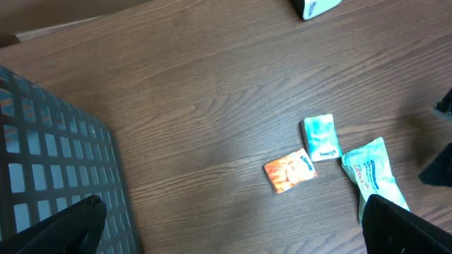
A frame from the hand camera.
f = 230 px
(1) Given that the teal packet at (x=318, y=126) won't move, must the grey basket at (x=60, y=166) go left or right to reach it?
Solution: Right
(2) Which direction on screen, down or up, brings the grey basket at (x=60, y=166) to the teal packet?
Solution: Up
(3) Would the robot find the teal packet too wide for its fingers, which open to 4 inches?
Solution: No
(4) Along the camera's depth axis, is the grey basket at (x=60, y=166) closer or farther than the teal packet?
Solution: Closer
